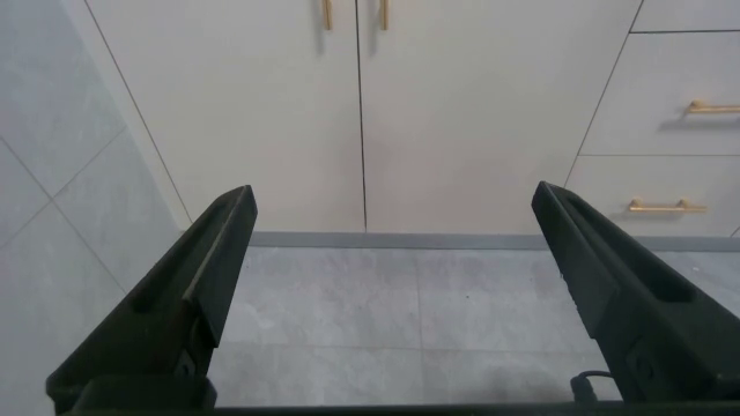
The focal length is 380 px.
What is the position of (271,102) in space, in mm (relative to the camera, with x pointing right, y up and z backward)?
(-173, 193, -672)

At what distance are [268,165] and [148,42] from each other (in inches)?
11.36

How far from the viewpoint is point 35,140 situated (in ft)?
1.705

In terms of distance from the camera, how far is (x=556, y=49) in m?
0.600

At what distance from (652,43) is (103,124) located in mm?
918

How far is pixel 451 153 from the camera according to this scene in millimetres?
744

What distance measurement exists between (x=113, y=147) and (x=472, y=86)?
644mm

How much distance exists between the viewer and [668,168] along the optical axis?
30.28 inches

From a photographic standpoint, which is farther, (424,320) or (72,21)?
(424,320)

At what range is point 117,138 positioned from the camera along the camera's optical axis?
68.0 centimetres

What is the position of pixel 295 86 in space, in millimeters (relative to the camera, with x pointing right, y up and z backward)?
(-126, 214, -650)

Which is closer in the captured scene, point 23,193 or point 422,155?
point 23,193

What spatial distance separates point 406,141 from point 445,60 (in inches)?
6.60

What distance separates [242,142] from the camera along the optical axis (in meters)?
0.734

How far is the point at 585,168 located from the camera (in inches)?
30.20

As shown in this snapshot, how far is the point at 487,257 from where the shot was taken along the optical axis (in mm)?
990

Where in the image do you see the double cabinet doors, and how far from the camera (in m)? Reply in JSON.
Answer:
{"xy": [361, 104], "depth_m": 0.674}
